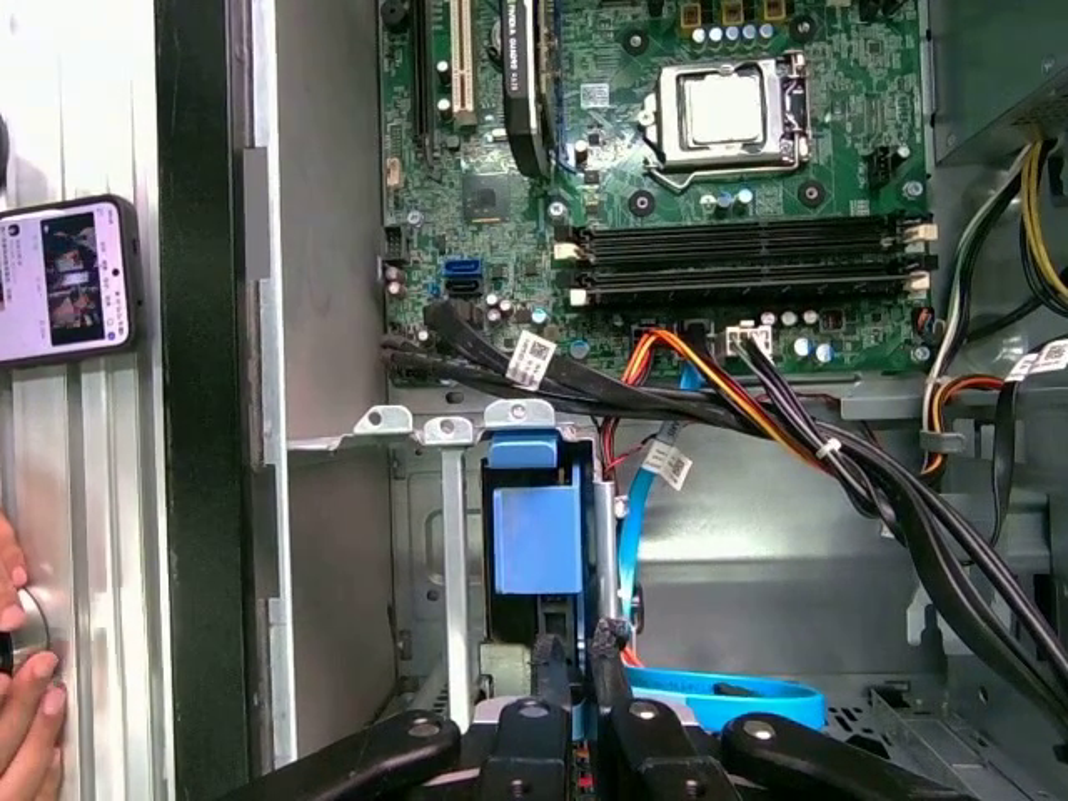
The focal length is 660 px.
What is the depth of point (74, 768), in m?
0.341
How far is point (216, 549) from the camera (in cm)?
15.1
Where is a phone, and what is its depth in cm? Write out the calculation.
Position in the image: (67, 276)
Edges: (70, 202), (70, 354)
Size in pixels = 354 − 202 = 152 px
Real size ≈ 7.6 cm
Depth = focal length × real size ÷ size in pixels = 660 × 7.6 ÷ 152 = 33.0 cm
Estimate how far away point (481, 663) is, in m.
0.167
